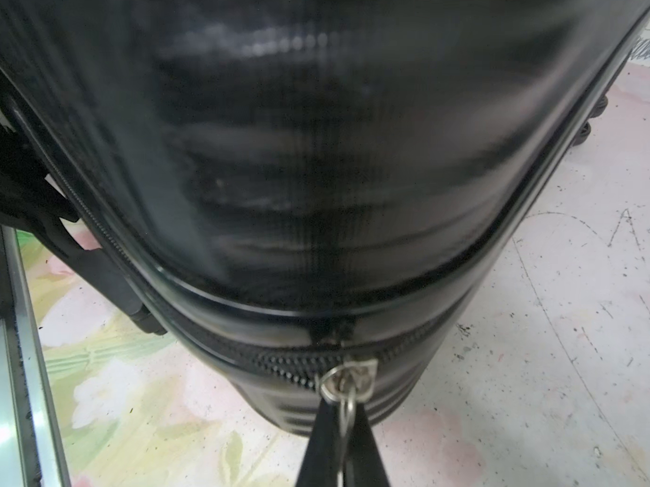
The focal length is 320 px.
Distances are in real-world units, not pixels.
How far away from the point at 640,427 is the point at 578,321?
0.063 metres

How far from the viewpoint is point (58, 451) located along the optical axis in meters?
0.217

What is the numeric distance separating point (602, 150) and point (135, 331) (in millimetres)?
474

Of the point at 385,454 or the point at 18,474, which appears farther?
the point at 18,474

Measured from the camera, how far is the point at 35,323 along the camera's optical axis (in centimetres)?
27.8

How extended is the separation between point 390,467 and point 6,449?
0.253 meters

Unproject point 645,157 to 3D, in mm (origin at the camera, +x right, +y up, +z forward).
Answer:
(324, 81, 305)

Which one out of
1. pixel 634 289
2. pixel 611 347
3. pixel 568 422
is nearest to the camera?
pixel 568 422

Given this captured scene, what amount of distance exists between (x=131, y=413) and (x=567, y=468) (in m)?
0.273

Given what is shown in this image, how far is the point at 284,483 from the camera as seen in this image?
0.191 m

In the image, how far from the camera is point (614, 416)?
0.620 ft

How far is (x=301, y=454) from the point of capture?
198 millimetres

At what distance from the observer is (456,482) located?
181mm

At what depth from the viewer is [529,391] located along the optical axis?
0.664 feet

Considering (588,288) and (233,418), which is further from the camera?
(588,288)

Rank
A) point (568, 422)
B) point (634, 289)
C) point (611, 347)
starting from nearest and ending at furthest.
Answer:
point (568, 422), point (611, 347), point (634, 289)

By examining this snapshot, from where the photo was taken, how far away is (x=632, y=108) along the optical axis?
351 millimetres

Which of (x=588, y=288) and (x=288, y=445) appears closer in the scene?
(x=288, y=445)

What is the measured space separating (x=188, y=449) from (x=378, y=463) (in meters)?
0.187

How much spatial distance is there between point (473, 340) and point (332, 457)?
188 millimetres

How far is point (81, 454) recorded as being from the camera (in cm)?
21.4

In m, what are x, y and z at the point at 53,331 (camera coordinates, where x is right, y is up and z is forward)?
(-0.224, -0.068, 0.271)

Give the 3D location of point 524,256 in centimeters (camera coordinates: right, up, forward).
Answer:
(16.6, -1.0, 25.9)
